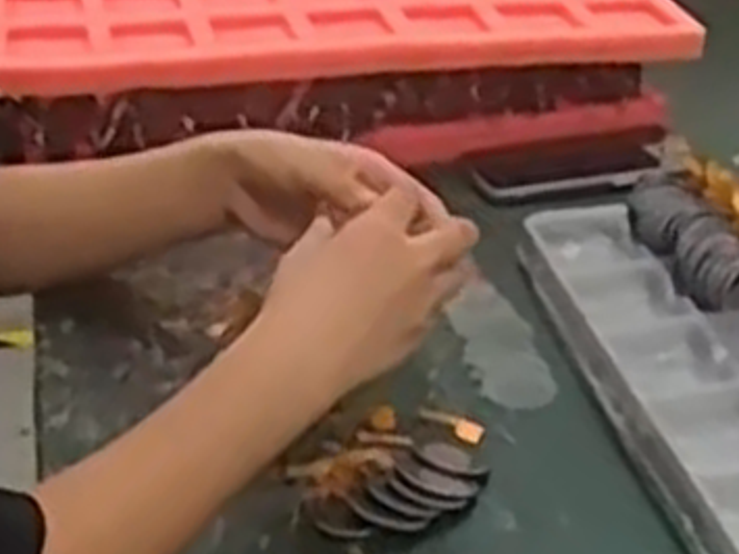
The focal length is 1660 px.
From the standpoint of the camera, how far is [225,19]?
1184mm

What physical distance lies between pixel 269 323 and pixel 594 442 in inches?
7.73

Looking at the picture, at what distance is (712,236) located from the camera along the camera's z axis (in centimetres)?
95.7

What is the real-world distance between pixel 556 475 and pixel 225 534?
0.558ft

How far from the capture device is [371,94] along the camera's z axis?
3.767 ft

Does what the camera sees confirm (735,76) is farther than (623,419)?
Yes

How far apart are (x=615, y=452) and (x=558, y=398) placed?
6.2cm

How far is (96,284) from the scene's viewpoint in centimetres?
100.8

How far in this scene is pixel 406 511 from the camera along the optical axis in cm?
81.3

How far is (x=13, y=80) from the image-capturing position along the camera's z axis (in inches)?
43.87

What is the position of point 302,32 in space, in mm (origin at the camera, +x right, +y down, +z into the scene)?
(-47, -172, 1158)

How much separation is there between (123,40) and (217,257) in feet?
0.643

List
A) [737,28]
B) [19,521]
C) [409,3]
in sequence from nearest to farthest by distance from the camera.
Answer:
[19,521] → [409,3] → [737,28]

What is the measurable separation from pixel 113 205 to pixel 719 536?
415 mm

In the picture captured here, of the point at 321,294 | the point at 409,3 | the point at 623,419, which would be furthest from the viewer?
the point at 409,3

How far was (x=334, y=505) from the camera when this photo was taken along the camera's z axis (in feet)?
2.658

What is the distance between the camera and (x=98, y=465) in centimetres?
71.7

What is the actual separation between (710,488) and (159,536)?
25.9cm

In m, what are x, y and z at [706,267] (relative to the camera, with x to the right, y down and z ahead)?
(0.192, -0.005, 0.940)

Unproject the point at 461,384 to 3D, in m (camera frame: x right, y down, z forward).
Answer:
(0.051, 0.059, 0.921)

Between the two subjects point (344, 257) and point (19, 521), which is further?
point (344, 257)

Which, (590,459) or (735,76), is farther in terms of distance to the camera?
(735,76)

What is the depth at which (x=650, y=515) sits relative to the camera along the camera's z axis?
0.807m
